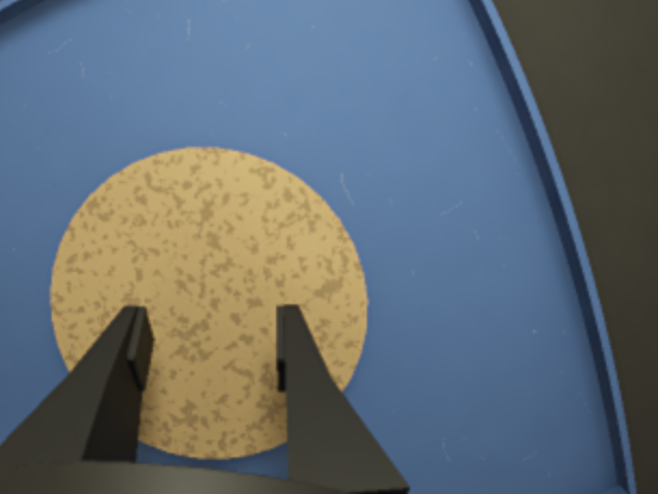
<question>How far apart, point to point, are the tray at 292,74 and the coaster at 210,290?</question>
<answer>Somewhere around 6.2 cm.</answer>
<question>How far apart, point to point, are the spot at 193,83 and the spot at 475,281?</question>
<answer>Somewhere around 9.6 cm.</answer>
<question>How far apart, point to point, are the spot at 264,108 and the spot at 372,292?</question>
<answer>Somewhere around 5.8 cm.</answer>
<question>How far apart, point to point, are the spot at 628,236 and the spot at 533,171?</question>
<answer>Somewhere around 4.3 cm.</answer>
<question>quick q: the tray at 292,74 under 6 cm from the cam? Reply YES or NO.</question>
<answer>NO</answer>
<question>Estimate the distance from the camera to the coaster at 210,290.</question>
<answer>Maybe 14.3 cm.</answer>
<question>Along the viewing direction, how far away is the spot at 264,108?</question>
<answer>It's 14.3 cm away.</answer>
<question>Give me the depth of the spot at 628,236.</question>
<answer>The spot at 628,236 sits about 15.9 cm away.</answer>
